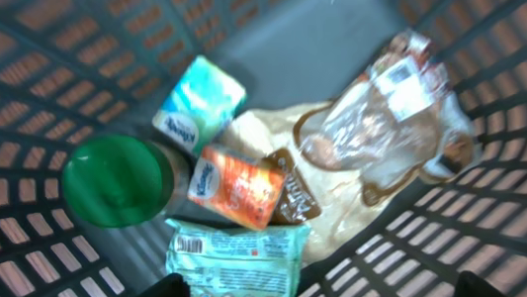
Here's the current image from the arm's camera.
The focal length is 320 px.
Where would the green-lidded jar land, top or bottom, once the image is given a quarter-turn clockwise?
Top
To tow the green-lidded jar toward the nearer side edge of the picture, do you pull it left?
Yes
